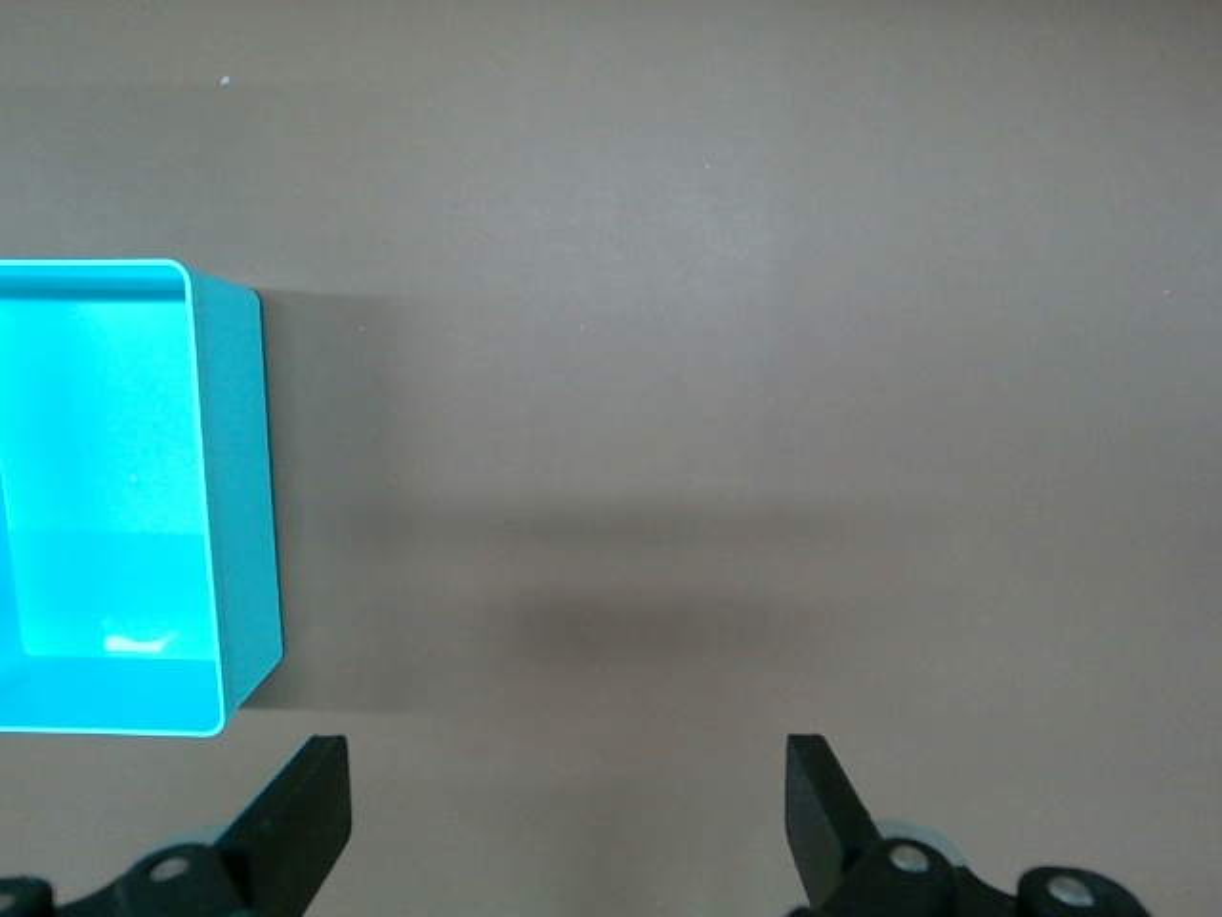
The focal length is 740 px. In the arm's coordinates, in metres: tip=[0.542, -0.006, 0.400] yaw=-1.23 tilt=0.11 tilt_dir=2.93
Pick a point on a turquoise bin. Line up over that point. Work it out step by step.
Turquoise bin: pixel (239, 497)
Going straight down, the gripper lands at: (635, 450)
Gap right in the image ≈ -0.282 m
Gap up in the image ≈ -0.023 m
Image right, in the arm's axes = (cos(yaw), sin(yaw)) = (cos(-1.23), sin(-1.23)) = (0.334, -0.942)
Image up, in the arm's axes = (-sin(yaw), cos(yaw)) = (0.942, 0.334)
Move = gap right · image right + gap up · image up = -0.282 · (0.334, -0.942) + (-0.023) · (0.942, 0.334) = (-0.116, 0.258) m
Goal = tip + move = (0.542, -0.006) + (-0.116, 0.258) = (0.426, 0.252) m
Length of the move = √((-0.116)² + 0.258²) = 0.283 m
Lined up already (within 0.02 m)? 0.283 ≥ 0.02, so no
